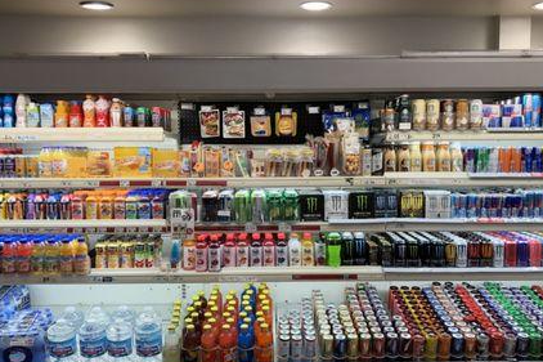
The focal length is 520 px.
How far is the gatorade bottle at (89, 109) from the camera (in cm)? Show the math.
Edges: (89, 95), (89, 127)
Real span ≈ 21.8 cm
Span in pixels = 127 - 95 = 32 px
Depth = focal length × real span / span in pixels = 520 × 21.8 / 32 = 354.2 cm
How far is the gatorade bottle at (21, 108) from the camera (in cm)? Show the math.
Edges: (22, 94), (19, 127)
Real span ≈ 22.5 cm
Span in pixels = √((22 - 19)² + (127 - 94)²) = 33 px
Depth = focal length × real span / span in pixels = 520 × 22.5 / 33 = 354.5 cm
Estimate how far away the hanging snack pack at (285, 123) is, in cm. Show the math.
Edges: (286, 106), (286, 137)
Real span ≈ 21.9 cm
Span in pixels = 137 - 106 = 31 px
Depth = focal length × real span / span in pixels = 520 × 21.9 / 31 = 367.4 cm
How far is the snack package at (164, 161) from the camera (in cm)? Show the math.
Edges: (151, 163), (180, 163)
Real span ≈ 19.9 cm
Span in pixels = 180 - 151 = 29 px
Depth = focal length × real span / span in pixels = 520 × 19.9 / 29 = 356.8 cm
